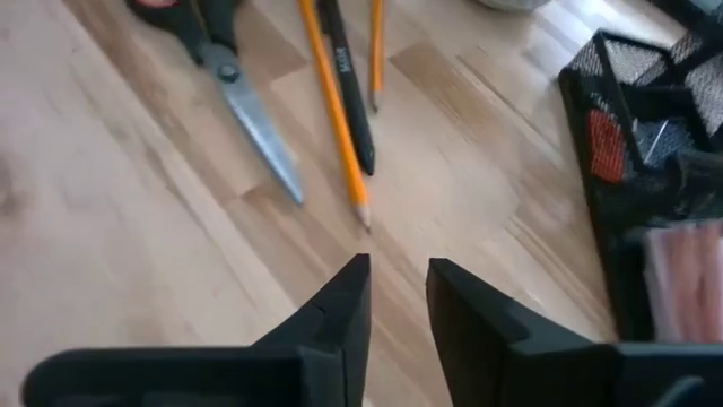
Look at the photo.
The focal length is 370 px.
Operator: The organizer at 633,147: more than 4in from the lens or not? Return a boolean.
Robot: true
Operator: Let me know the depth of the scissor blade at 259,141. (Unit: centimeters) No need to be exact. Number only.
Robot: 18
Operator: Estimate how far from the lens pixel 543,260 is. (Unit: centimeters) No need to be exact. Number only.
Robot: 18
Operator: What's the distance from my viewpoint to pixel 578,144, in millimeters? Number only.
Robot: 225
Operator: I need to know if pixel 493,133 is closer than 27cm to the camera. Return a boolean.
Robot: true
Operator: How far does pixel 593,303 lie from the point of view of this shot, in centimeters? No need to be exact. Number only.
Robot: 18
